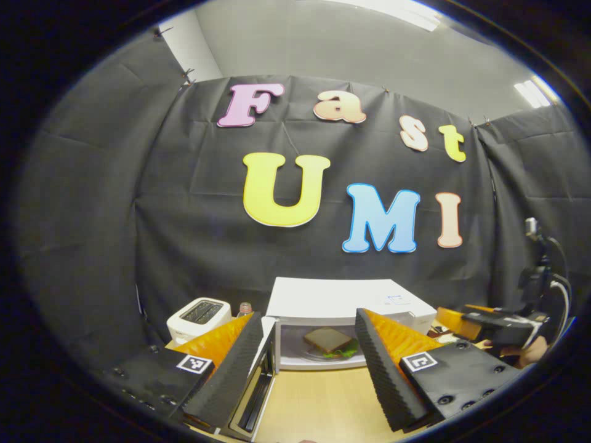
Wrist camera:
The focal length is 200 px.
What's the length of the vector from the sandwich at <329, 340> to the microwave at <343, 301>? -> 20.5 centimeters
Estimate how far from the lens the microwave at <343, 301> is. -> 46.2 centimeters
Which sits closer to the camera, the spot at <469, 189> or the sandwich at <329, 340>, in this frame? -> the sandwich at <329, 340>
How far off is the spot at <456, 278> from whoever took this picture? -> 73.0 centimeters
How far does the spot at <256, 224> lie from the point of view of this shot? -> 73.8 centimeters
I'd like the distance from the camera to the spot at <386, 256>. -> 77.1 centimeters
